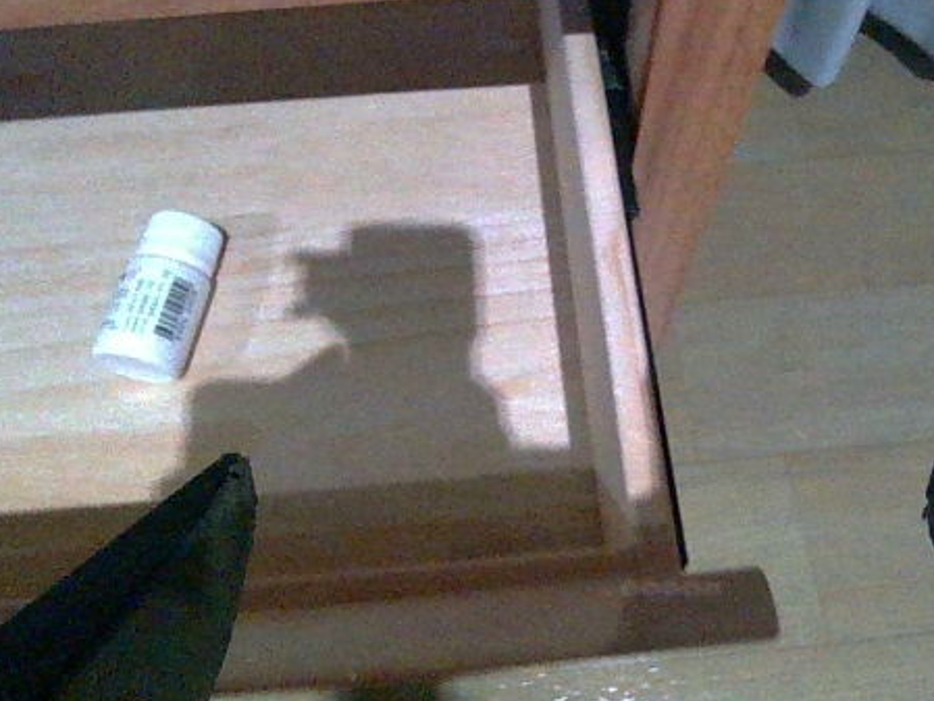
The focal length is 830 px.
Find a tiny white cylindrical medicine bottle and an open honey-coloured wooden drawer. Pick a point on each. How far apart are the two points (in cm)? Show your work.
Tiny white cylindrical medicine bottle: pixel (161, 294), depth ~ 28.3 cm
Open honey-coloured wooden drawer: pixel (591, 315), depth ~ 25.0 cm
Difference in the image plane ~ 14.4 cm
Depth difference = 28.3 - 25.0 = 3.3 cm
Distance = sqrt(difference in the image plane**2 + depth difference**2) = sqrt(14.4**2 + 3.3**2) = 14.8 cm
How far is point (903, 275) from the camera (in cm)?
65.6
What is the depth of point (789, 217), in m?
0.679
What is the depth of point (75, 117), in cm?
34.7
